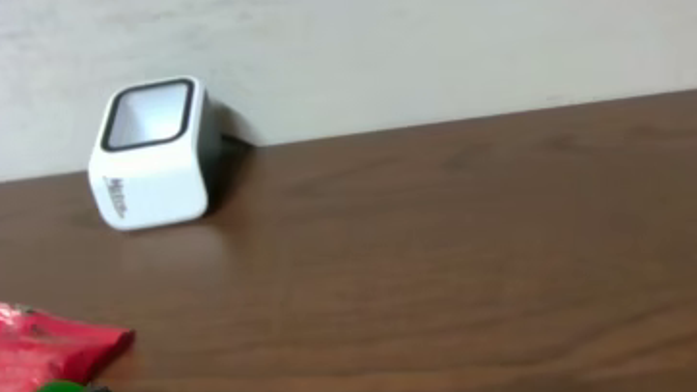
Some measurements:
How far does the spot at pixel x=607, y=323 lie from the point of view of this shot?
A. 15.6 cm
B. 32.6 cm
B.
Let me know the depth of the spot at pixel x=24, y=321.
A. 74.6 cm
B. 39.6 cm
B.
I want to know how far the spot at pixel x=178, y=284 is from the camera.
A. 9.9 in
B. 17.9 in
B.
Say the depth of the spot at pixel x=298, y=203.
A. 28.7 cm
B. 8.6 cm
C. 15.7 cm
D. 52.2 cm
D.
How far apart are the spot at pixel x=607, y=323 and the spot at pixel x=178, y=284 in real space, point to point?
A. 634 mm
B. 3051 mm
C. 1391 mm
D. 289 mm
D.
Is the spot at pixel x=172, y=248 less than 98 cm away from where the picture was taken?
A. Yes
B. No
A.
